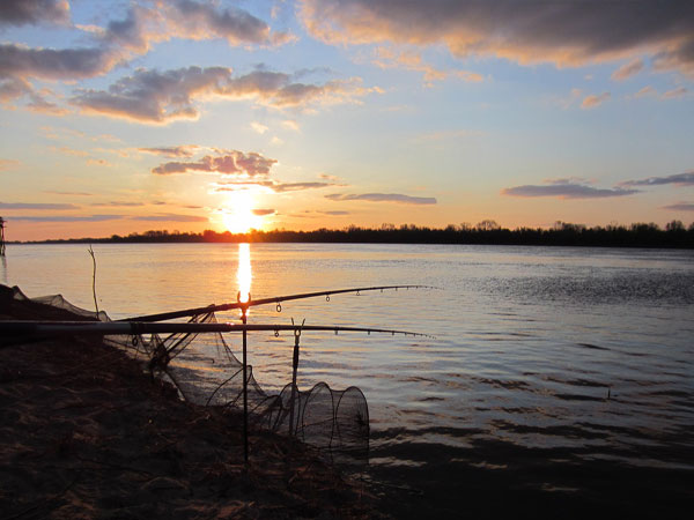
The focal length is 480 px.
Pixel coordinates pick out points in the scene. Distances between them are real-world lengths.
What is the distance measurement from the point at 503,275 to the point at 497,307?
85.2 ft

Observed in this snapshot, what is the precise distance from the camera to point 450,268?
64.2 meters

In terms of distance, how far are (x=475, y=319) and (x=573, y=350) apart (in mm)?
7057

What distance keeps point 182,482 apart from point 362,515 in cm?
202

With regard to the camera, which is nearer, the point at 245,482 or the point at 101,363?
the point at 245,482

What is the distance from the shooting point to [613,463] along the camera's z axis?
7691mm

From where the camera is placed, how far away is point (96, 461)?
16.9 ft

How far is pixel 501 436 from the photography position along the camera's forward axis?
8.73 m

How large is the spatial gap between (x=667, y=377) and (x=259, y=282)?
37.5 metres

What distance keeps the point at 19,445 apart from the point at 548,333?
60.8ft

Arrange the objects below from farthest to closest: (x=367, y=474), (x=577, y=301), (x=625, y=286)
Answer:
(x=625, y=286), (x=577, y=301), (x=367, y=474)

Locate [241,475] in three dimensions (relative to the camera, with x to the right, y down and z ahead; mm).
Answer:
(-1170, 2385, 5336)

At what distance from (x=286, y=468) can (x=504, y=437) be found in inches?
177

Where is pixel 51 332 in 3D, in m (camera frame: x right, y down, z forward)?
(-1.89, 0.46, 3.08)

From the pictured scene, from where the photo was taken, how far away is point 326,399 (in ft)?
25.4

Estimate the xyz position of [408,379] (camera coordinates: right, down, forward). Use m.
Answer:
(1.59, 3.08, 12.40)

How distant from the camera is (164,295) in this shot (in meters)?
33.1

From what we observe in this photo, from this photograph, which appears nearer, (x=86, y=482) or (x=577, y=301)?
(x=86, y=482)

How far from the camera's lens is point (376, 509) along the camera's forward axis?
5984mm

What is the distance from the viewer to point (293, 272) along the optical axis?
58.4 metres

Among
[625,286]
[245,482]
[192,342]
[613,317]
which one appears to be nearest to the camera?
[245,482]

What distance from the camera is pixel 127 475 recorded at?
5012 millimetres
